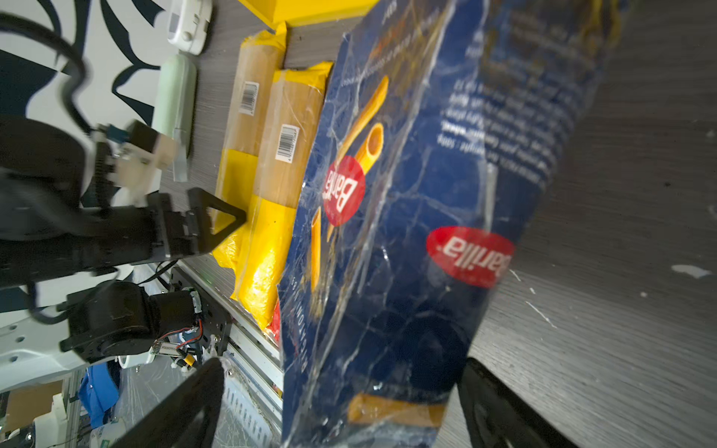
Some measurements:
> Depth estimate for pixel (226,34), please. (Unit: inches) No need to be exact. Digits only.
16
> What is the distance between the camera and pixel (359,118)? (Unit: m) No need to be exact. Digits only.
0.12
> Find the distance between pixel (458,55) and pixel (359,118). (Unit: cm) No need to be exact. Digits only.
6
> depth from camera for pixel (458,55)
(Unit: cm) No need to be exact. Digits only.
6
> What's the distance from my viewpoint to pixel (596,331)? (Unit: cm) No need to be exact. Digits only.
16
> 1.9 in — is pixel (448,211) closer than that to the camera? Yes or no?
no
